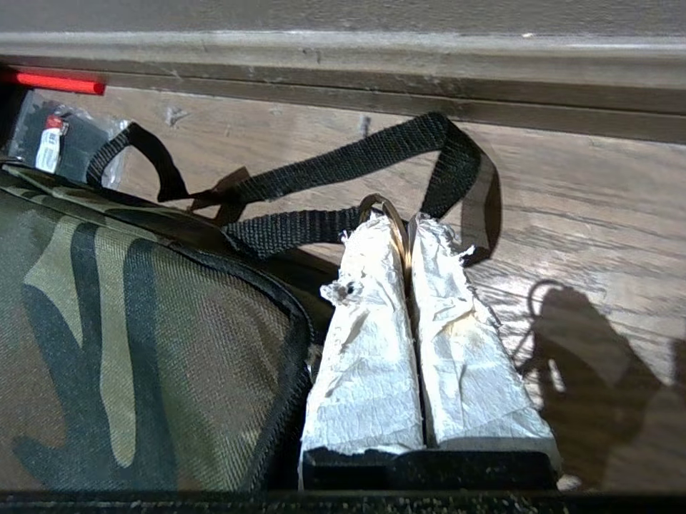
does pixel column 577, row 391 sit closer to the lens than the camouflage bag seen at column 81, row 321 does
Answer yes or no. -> no
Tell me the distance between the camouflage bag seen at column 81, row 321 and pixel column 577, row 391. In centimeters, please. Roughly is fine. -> 25 centimeters
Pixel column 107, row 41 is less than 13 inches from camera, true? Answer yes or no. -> no
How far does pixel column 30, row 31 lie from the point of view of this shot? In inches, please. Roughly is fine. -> 18 inches
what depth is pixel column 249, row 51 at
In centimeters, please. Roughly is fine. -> 32 centimeters
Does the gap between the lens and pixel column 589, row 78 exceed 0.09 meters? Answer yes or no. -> yes
